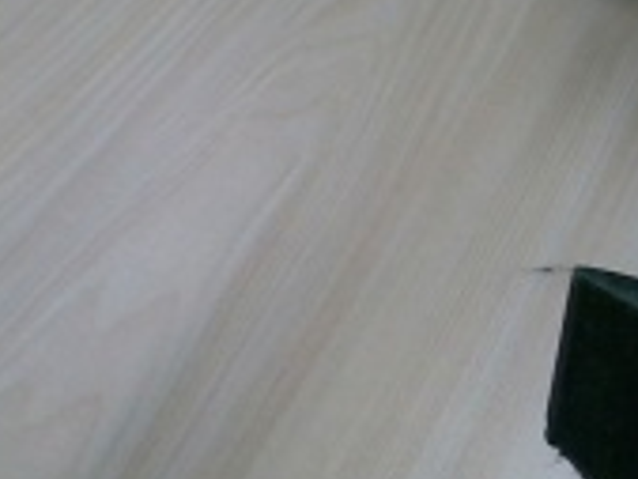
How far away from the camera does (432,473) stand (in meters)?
0.249

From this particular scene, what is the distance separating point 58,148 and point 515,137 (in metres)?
0.168

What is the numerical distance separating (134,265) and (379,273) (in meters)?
0.081

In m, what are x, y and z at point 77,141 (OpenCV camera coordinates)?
(-0.086, -0.035, 0.282)

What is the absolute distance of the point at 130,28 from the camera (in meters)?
0.315

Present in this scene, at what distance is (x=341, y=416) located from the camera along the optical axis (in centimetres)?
25.2

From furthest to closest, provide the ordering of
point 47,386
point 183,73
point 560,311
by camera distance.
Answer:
point 183,73 → point 560,311 → point 47,386

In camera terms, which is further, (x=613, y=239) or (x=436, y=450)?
(x=613, y=239)

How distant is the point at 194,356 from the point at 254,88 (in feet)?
0.365

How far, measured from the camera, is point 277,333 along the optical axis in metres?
0.261

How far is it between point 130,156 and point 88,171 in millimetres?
16

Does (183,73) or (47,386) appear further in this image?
(183,73)

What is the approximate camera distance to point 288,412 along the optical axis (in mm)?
249

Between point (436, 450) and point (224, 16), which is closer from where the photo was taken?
point (436, 450)

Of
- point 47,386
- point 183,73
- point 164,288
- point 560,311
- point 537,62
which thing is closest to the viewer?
point 47,386

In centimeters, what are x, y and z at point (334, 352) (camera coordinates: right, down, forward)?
(0.4, 3.6, 26.2)

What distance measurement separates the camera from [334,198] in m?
0.292

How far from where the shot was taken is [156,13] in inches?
12.64

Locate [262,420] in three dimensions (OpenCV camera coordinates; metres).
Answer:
(-0.018, 0.054, 0.246)

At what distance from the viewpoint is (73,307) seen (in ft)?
0.821

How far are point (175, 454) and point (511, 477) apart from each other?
9.9 cm

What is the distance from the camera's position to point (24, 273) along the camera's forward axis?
0.253 meters

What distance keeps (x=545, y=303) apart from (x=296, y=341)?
8.5cm
